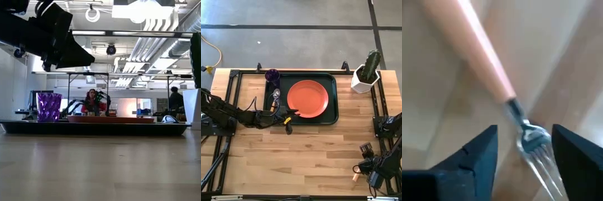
Vertical TCP aim correction toward the fork at (495,72) (wrist cam):
up
the tines at (535,146) offset from fingertips along pointing direction:
0.020 m
lateral move to align with the tines at (535,146):
right: 0.009 m
the fork at (495,72) left-right offset from the fingertips:
left: 0.019 m
the tines at (535,146) up/down from approach axis (gripper frame):
down: 0.024 m
the fork at (495,72) approach depth from the fingertips:
0.007 m
